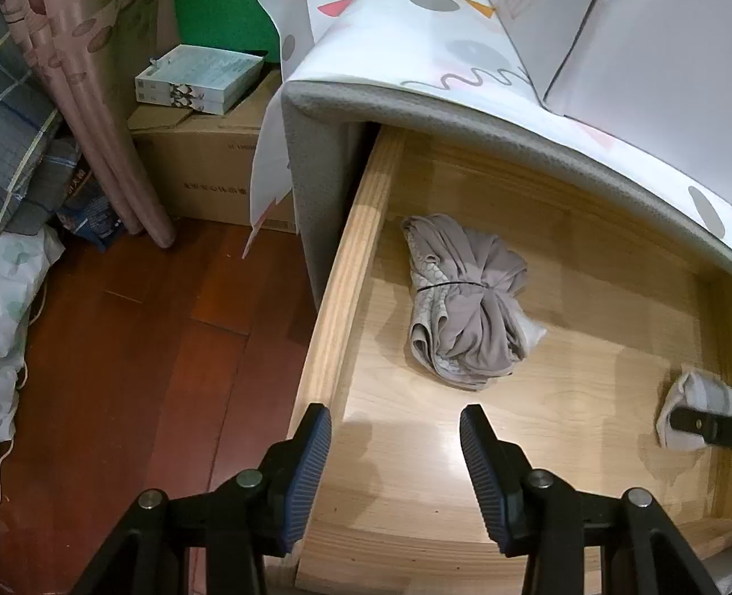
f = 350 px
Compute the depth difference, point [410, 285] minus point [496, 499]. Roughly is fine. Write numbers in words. six inches
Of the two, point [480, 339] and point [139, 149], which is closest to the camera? point [480, 339]
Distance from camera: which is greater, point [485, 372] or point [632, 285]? point [632, 285]
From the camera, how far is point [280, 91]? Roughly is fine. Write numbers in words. four inches
